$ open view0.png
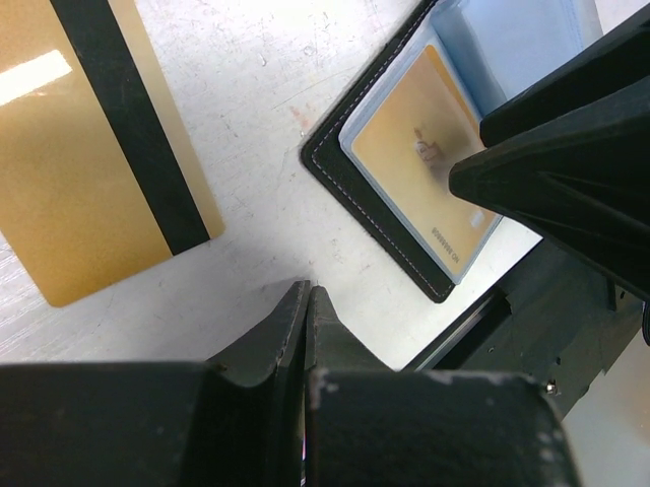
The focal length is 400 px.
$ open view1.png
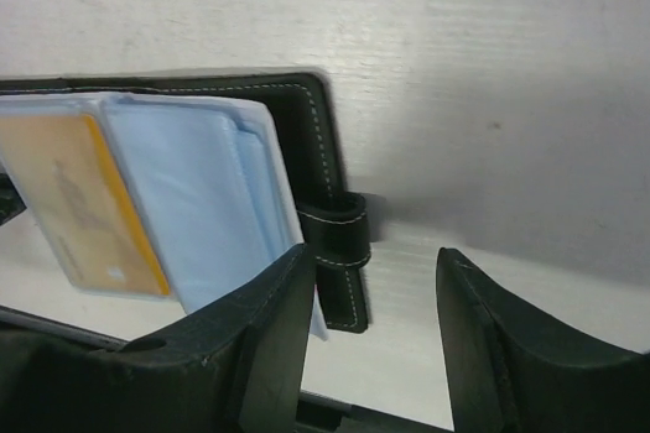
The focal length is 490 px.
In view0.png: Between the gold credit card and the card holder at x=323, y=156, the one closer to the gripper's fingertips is the card holder.
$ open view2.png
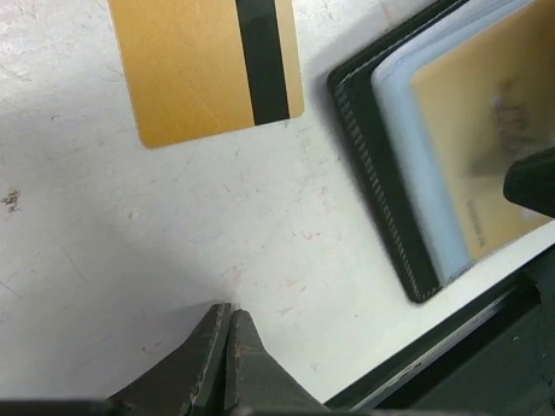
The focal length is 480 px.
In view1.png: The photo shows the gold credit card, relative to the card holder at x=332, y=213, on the left.
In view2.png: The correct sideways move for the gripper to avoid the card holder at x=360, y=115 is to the left.
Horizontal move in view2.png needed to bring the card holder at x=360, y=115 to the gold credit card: left.
